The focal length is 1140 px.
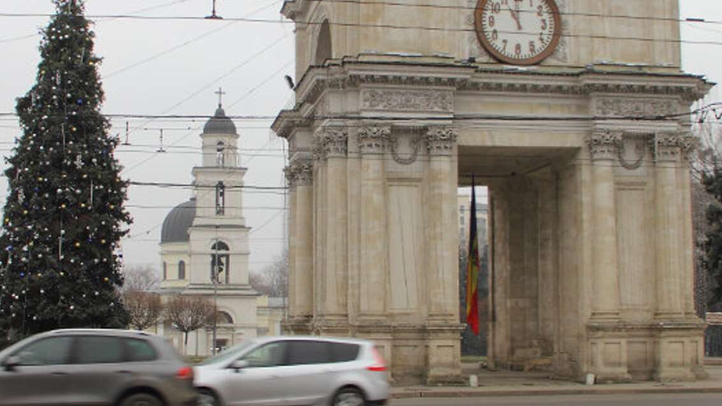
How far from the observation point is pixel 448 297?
108 ft

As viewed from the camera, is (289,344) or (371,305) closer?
(289,344)

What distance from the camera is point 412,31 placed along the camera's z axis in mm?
33097

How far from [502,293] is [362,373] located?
2190 cm

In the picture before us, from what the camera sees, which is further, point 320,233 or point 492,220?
point 492,220

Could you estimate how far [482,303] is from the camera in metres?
78.6

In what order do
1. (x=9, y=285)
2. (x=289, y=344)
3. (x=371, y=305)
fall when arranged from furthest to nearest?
(x=9, y=285) > (x=371, y=305) > (x=289, y=344)

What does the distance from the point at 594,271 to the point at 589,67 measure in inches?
238

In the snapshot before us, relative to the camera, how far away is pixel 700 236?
7100cm

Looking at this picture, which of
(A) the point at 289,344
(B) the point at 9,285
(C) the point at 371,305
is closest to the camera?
(A) the point at 289,344

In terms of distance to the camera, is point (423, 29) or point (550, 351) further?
point (550, 351)

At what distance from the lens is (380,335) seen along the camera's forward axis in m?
32.3

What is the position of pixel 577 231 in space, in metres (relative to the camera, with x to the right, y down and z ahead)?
(6.66, 0.86, 34.98)

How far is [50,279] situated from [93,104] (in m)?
6.49

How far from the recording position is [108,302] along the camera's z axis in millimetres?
39981

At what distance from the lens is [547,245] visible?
129ft

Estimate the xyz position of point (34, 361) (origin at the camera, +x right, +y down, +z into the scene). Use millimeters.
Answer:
(-4684, 2271, 16458)

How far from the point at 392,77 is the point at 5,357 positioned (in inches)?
711

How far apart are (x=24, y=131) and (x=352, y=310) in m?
14.9

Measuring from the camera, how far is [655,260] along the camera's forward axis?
3457 cm

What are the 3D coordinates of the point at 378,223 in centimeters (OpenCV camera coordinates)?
(50, 59, 3296)

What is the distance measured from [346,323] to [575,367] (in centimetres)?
722

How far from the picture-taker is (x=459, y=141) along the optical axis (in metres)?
33.5
